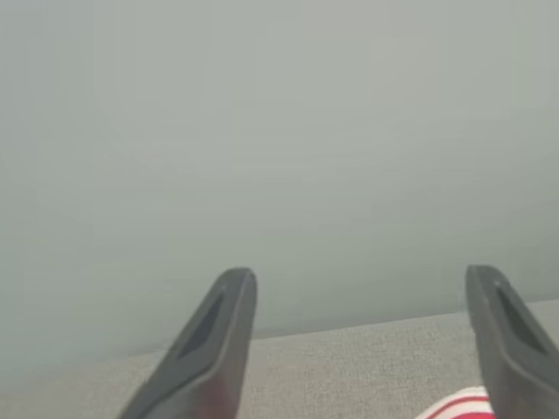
Q: How far does the spot at pixel (456, 266) lie from the point of view of this shot? In m, please. Use a full sentence.
A: From the viewpoint of this photo, the spot at pixel (456, 266) is 0.63 m away.
Q: distance camera the spot at pixel (342, 118)
In m, please. Use a full sentence.
A: The distance from the camera to the spot at pixel (342, 118) is 0.55 m.
Q: Can you tell how far the spot at pixel (354, 321) is from the camera? In m, please. Use a full sentence.
A: From where the picture was taken, the spot at pixel (354, 321) is about 0.68 m away.
Q: Order the spot at pixel (393, 290) and the spot at pixel (480, 42) by distance to the camera: which is closest? Use a full sentence.
A: Weighing the spot at pixel (393, 290) against the spot at pixel (480, 42) for camera distance, the nearer is the spot at pixel (480, 42).
